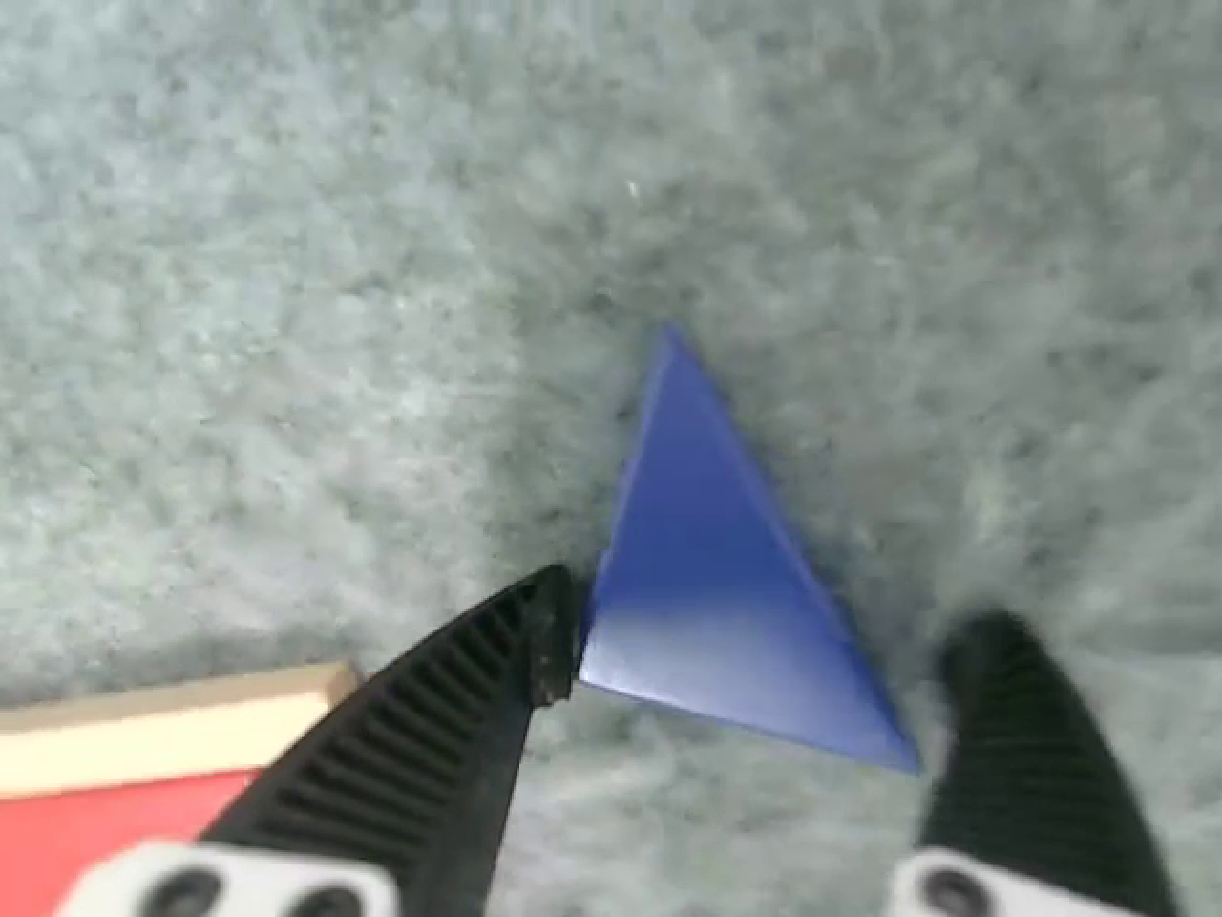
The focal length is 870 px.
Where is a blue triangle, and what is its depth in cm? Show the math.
Pixel: (711, 621)
Edges: (580, 673), (798, 546)
Apparent size = sqrt((798 - 580)^2 + (673 - 546)^2) = 252 px
Physical size ≈ 3.2 cm
Distance from the camera = focal length * physical size / apparent size = 870 * 3.2 / 252 = 11.0 cm
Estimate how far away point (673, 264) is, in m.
0.106
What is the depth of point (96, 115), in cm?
11.0
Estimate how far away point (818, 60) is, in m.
0.097
